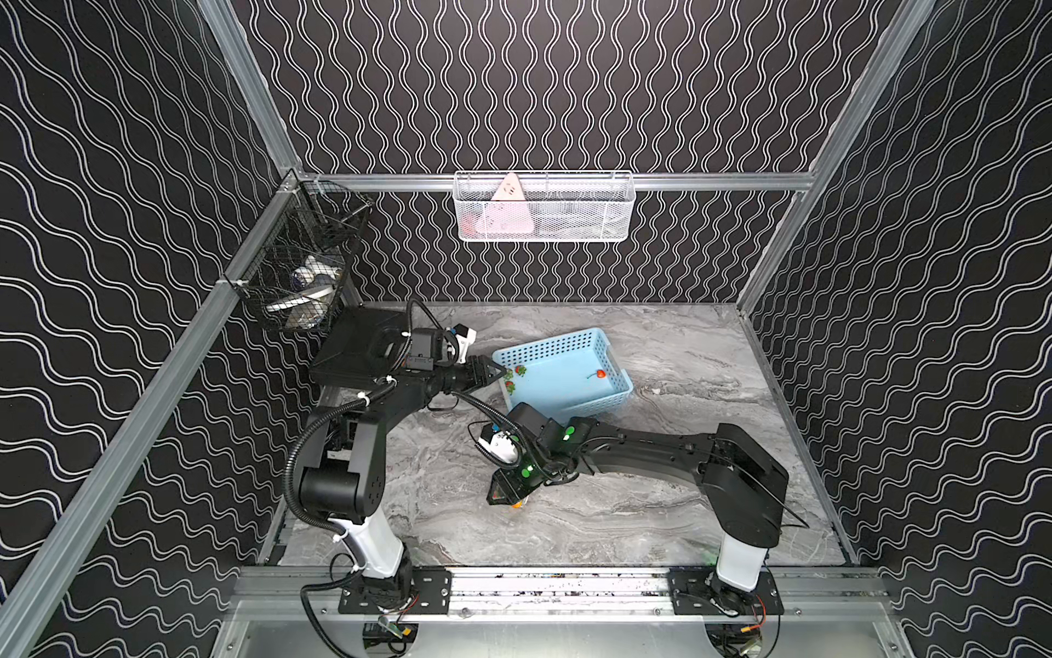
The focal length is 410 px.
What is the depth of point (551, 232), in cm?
91.7
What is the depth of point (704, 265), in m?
1.162
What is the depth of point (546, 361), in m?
1.076
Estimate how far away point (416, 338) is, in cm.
76.4
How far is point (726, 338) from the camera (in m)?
1.151
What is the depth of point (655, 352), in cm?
111.1
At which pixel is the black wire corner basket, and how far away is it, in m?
(304, 245), 1.025 m
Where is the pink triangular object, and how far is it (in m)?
(507, 211), 0.874 m
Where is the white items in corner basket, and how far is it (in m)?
(315, 281), 0.884 m
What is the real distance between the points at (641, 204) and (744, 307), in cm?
49.2
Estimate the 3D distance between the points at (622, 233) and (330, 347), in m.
0.783
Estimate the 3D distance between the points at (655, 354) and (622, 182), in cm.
45.2
